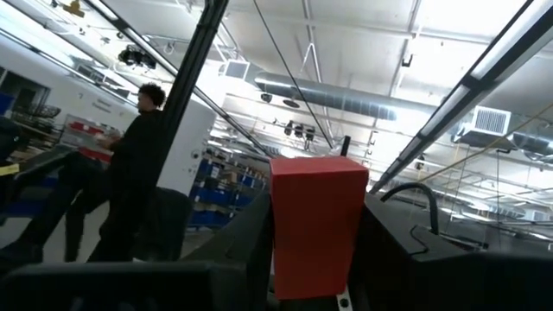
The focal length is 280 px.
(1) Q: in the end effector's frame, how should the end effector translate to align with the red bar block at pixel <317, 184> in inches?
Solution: You'd go 0.0 inches right and 0.7 inches up.
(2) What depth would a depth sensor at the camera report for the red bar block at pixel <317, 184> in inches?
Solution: That's 3.4 inches.
